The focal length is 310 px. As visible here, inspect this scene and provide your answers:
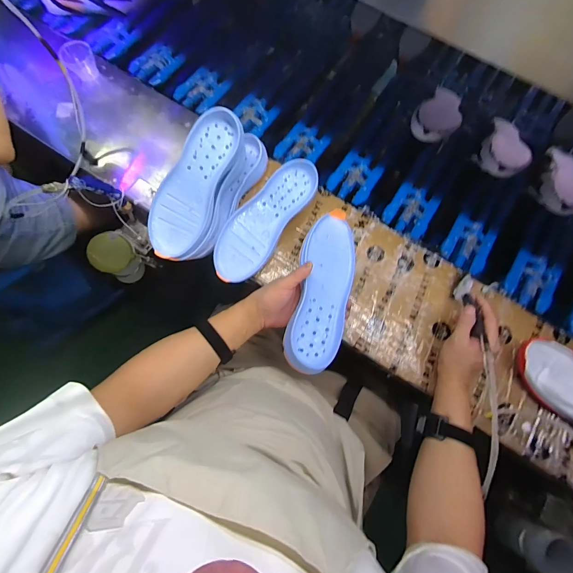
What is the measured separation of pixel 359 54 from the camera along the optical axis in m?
0.77

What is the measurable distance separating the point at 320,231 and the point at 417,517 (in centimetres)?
42.9

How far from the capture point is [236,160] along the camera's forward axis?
0.56 m

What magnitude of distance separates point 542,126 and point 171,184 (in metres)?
0.81

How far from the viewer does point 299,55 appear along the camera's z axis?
81.0cm

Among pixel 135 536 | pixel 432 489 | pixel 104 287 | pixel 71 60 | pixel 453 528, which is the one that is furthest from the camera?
pixel 104 287

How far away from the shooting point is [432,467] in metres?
0.42

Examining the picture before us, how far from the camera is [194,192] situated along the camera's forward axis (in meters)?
0.55

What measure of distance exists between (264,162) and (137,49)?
1.615 feet

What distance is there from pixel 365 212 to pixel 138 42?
0.70 m

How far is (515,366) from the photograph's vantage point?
0.51 m

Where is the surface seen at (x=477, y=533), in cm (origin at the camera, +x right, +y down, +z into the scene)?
(21.9, 28.2, 36.0)

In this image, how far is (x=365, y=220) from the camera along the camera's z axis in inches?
23.83

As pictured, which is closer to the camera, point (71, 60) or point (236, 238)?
point (236, 238)

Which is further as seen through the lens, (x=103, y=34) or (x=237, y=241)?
(x=103, y=34)

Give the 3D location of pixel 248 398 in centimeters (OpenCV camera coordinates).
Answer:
(-5.1, 15.2, 42.6)

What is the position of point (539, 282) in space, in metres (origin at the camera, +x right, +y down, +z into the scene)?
(0.487, -0.009, 0.596)

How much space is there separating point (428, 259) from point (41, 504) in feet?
1.96

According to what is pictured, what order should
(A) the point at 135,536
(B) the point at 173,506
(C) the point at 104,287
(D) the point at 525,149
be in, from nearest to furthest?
(A) the point at 135,536 → (B) the point at 173,506 → (D) the point at 525,149 → (C) the point at 104,287

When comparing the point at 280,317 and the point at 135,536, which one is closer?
the point at 135,536

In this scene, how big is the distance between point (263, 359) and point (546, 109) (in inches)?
33.17

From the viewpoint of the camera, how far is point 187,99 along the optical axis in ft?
2.31

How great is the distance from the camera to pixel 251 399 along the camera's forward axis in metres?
0.43
